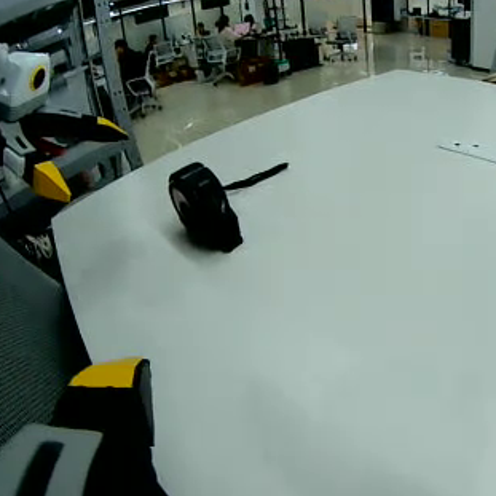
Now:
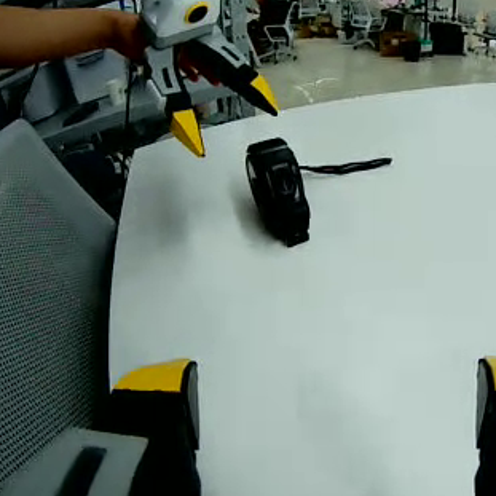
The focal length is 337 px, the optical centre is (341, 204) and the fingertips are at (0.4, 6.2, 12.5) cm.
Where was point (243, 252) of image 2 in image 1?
[186, 267]
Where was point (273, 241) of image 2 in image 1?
[211, 252]
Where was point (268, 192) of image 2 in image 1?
[195, 211]
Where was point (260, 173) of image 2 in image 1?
[188, 193]
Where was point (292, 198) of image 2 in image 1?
[219, 210]
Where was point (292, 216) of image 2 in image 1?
[223, 225]
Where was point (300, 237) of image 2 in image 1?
[235, 241]
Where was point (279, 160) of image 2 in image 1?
[202, 178]
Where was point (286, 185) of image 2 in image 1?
[214, 198]
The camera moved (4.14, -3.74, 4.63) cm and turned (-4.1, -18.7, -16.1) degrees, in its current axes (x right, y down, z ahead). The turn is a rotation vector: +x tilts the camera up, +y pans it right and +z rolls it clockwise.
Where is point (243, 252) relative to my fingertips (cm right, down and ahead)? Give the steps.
In image 1: (186, 267)
Lens distortion: too large to triangulate
Depth ≈ 32.5 cm
Right of the camera ≈ -9.8 cm
Down from the camera ≈ 4.8 cm
Offset = (right, down, depth) - fingertips = (-9.8, 4.8, 32.5) - (0.4, 6.2, 12.5) = (-10.2, -1.4, 20.0) cm
Would closing now pinch that exact spot? no
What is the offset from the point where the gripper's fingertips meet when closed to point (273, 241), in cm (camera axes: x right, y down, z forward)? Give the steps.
In image 1: (211, 252)
Lens distortion: too large to triangulate
Depth ≈ 33.8 cm
Right of the camera = (x - centre x) * depth / focal length = (273 - 341) * 33.8 / 337 = -6.8 cm
Down from the camera = (y - centre y) * depth / focal length = (241 - 204) * 33.8 / 337 = 3.7 cm
Offset = (right, down, depth) - fingertips = (-6.8, 3.7, 33.8) - (0.4, 6.2, 12.5) = (-7.2, -2.5, 21.3) cm
Would closing now pinch that exact spot? no
